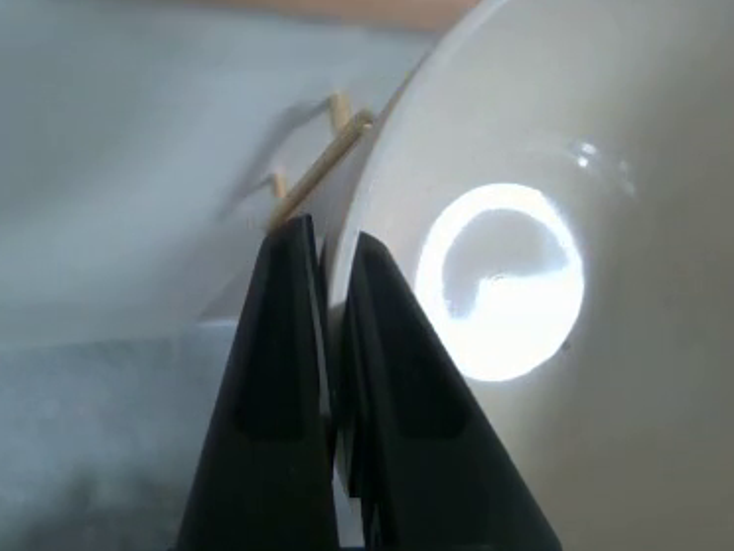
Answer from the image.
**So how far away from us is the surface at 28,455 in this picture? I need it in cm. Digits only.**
73.9

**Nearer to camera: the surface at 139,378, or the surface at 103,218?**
surface at 103,218

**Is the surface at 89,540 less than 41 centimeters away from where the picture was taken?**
no

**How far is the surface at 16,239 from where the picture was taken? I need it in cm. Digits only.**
39.9

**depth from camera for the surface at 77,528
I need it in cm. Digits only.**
74.6

